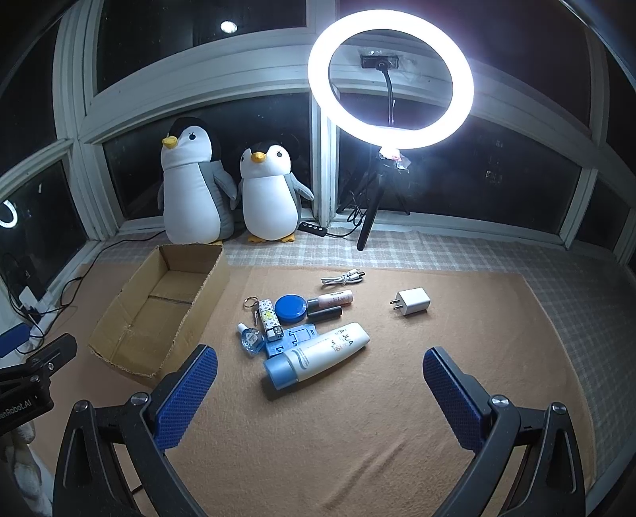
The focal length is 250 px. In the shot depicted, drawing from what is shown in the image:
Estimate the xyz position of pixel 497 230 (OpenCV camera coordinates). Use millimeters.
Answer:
(528, -137, 581)

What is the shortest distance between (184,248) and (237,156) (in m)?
0.261

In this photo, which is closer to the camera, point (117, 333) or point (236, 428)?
point (236, 428)

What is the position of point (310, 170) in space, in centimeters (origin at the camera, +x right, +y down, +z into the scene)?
(-2.1, -24.3, 52.8)

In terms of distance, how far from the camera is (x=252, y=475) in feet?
0.647

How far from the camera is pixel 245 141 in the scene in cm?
49.2

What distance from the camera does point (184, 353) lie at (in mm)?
283

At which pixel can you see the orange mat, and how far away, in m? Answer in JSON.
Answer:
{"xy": [357, 417], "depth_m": 0.256}

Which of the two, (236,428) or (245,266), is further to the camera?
(245,266)

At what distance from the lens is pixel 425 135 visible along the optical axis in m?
0.338

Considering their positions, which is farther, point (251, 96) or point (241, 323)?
point (251, 96)

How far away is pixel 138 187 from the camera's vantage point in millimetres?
558

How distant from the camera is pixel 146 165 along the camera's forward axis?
1.681 ft

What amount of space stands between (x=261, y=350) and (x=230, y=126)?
0.486 m

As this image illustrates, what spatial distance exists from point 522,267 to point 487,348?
0.327 metres

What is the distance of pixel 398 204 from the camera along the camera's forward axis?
23.22 inches

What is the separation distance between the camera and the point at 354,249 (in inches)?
20.18

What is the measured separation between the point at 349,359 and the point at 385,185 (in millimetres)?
336
